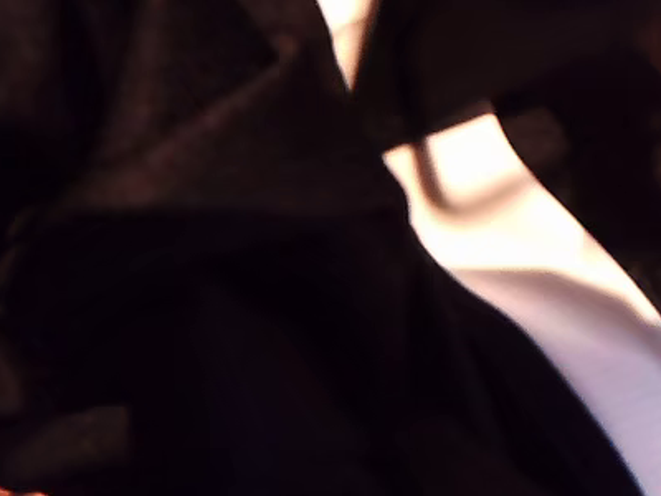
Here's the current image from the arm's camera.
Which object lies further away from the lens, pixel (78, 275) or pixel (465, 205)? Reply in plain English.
Depth comparison of pixel (78, 275) and pixel (465, 205): the farther is pixel (465, 205).
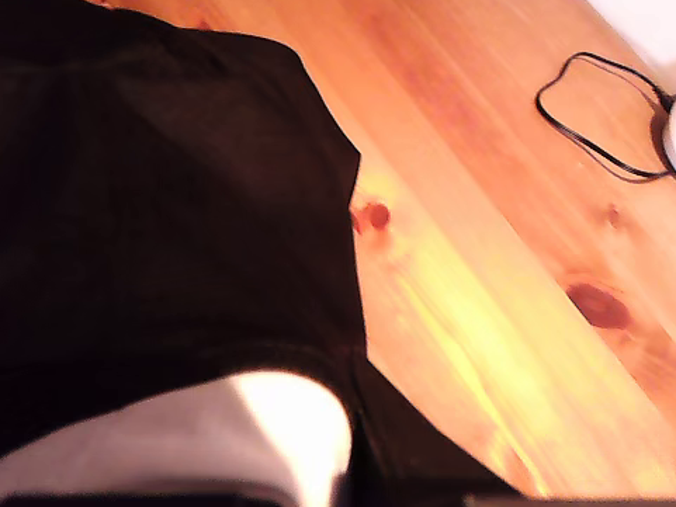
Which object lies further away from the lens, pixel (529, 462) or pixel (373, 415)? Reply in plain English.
Depth comparison of pixel (529, 462) and pixel (373, 415): the farther is pixel (529, 462).
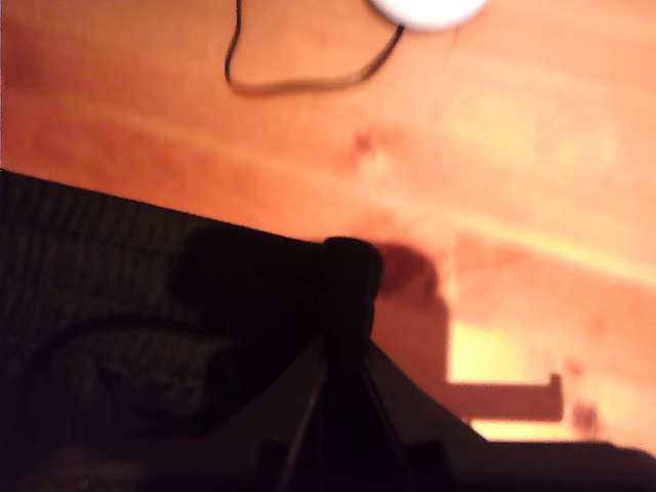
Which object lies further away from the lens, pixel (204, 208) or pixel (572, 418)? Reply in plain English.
Depth comparison of pixel (204, 208) and pixel (572, 418): the farther is pixel (204, 208).
